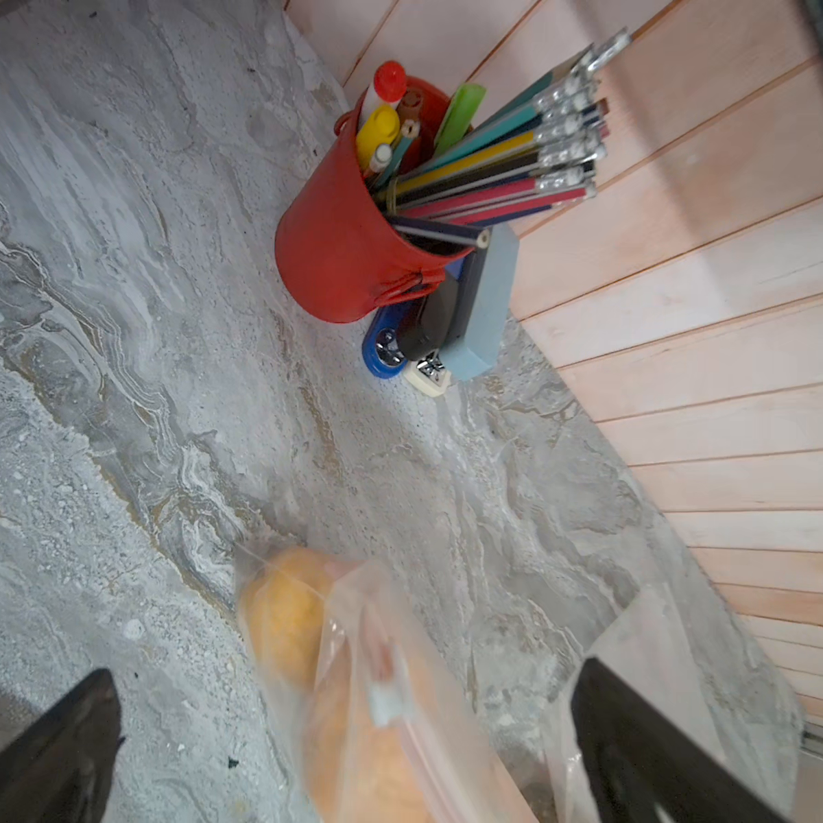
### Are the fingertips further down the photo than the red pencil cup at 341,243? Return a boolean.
true

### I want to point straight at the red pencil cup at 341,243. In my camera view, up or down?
up

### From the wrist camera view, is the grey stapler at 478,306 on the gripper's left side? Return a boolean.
false

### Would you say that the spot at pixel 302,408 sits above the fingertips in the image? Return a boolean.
true

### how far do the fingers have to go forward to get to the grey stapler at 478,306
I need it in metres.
0.263 metres

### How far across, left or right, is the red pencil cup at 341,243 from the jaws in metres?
left by 0.002 metres

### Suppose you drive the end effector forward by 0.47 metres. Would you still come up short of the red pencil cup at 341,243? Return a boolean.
false

